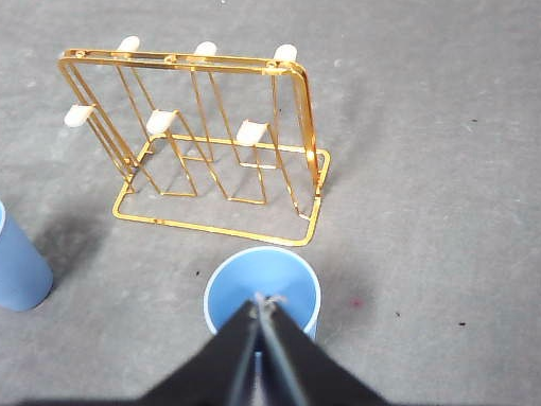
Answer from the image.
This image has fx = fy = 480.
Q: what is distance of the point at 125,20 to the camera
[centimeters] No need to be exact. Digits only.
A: 76
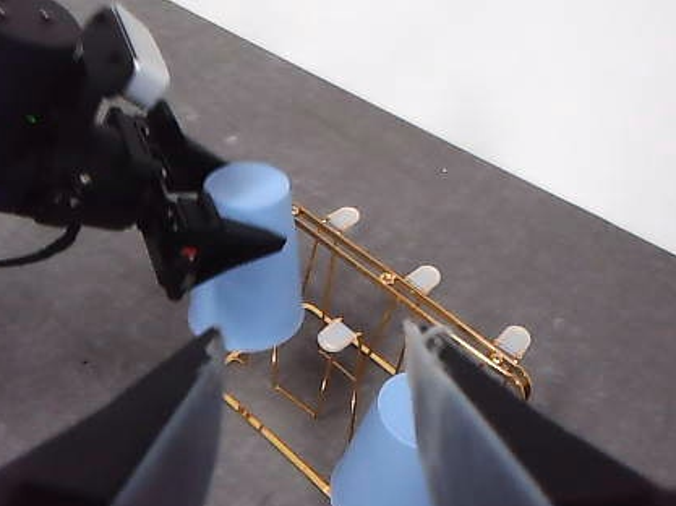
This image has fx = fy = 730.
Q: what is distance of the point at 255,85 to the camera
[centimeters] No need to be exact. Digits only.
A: 94
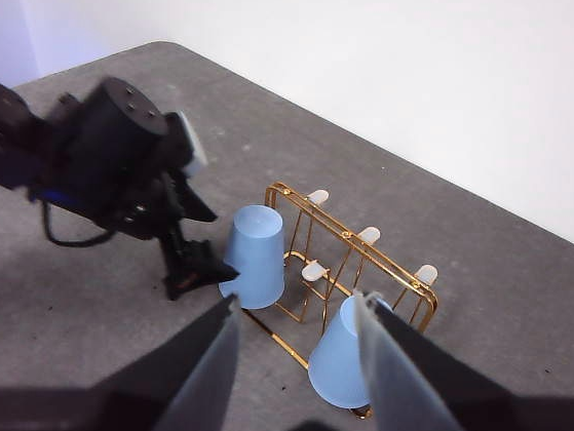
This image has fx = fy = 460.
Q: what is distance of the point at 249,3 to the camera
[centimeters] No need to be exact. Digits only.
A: 93
